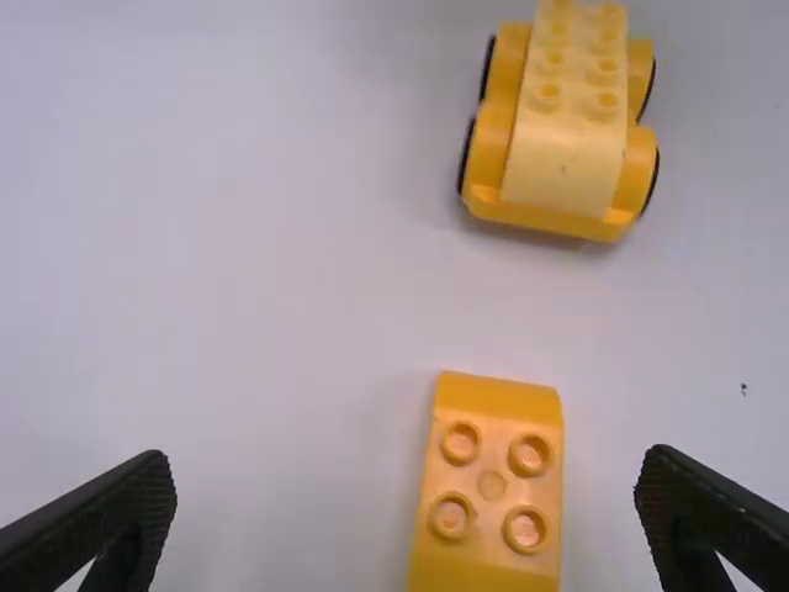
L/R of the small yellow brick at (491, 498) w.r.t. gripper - right
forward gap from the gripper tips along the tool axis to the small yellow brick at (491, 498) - 6 millimeters
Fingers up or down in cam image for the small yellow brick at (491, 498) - down
